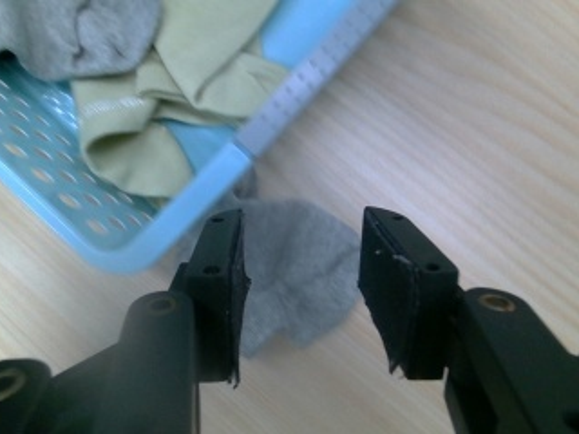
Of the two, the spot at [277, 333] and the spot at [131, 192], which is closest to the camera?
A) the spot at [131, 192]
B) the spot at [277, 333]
A
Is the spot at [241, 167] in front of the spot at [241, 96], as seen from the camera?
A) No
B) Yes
B
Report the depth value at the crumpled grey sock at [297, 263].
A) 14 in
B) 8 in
B
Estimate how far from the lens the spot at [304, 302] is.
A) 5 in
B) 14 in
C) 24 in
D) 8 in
D
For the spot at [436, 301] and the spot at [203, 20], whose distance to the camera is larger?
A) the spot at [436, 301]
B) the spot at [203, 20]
B
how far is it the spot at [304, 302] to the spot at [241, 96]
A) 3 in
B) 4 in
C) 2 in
B
